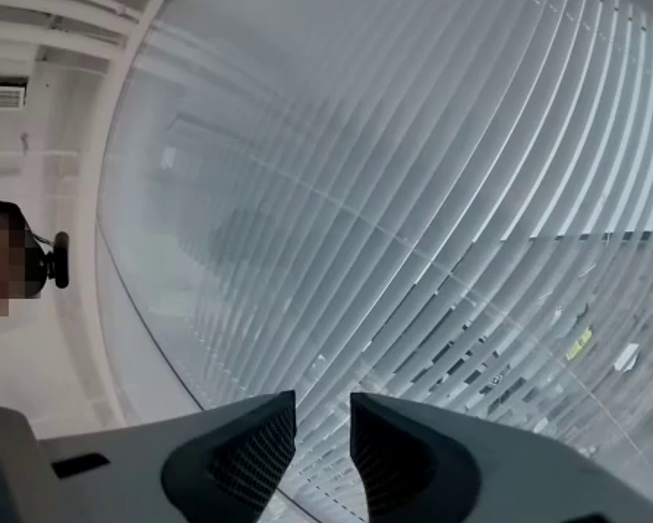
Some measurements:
How far into the scene is point column 122, row 371, counting from the camera? Answer in centimetres. Return JSON.

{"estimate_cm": 63}

Looking at this photo, what's the depth of point column 344, row 230? Answer in centimetres. Return JSON.

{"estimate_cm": 21}

Tell me which of point column 217, row 211 and point column 519, row 273 is more distant from the lens. Return JSON.

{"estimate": "point column 217, row 211"}

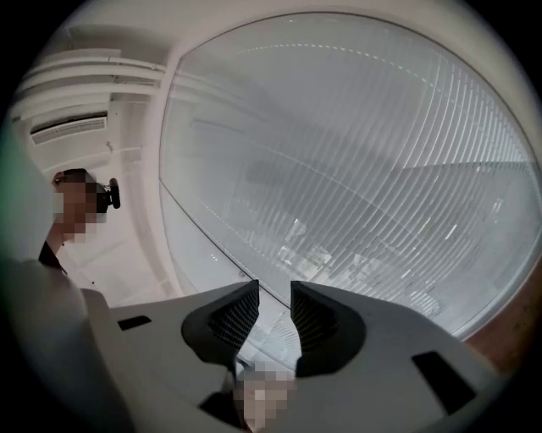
How far into the scene is point column 351, row 109, counting from the camera? Answer in centimetres. Return JSON.

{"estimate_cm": 20}

Looking at this photo, what's the depth of point column 348, row 174? Answer in centimetres. Return JSON.

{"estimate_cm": 25}

Tell me which of point column 201, row 254 and point column 249, row 228 is more distant from the lens. Return JSON.

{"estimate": "point column 201, row 254"}

